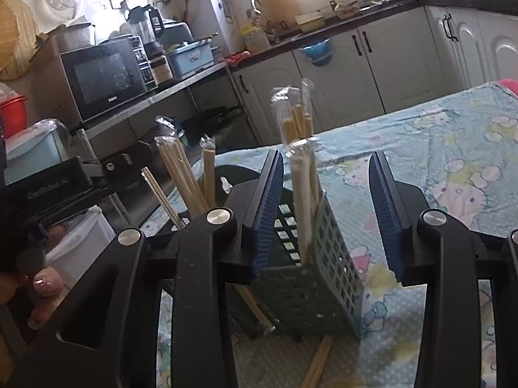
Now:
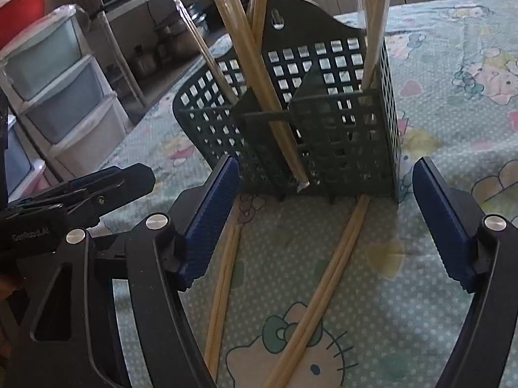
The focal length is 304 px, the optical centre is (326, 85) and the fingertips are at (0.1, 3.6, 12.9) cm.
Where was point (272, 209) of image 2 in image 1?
[245, 347]
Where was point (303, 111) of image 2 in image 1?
[254, 279]
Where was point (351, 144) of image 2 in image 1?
[304, 301]
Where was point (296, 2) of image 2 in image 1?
[241, 170]
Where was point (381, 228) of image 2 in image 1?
[343, 364]
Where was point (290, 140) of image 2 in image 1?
[250, 296]
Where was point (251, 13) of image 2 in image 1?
[201, 179]
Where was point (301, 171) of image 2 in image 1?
[265, 319]
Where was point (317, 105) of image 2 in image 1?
[265, 275]
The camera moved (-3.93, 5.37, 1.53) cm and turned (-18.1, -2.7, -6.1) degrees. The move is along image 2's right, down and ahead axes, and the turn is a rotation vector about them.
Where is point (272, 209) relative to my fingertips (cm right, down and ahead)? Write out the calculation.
Match in image 1: (245, 347)
Lens distortion: too large to triangulate
Depth ≈ 25.5 cm
Right of the camera ≈ -4.9 cm
Down from the camera ≈ 11.2 cm
Offset = (right, down, depth) − fingertips = (-4.9, 11.2, 25.5) − (0.1, 3.6, 12.9) = (-5.0, 7.6, 12.6) cm
Between the fingers? no
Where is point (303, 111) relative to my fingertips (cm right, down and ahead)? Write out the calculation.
Match in image 1: (254, 279)
Lens distortion: too large to triangulate
Depth ≈ 20.4 cm
Right of the camera = (x − centre x) × depth ÷ focal length = (303 − 326) × 20.4 ÷ 304 = -1.5 cm
Down from the camera = (y − centre y) × depth ÷ focal length = (111 − 85) × 20.4 ÷ 304 = 1.7 cm
Offset = (right, down, depth) − fingertips = (-1.5, 1.7, 20.4) − (0.1, 3.6, 12.9) = (-1.6, -1.9, 7.5) cm
Between the fingers? no
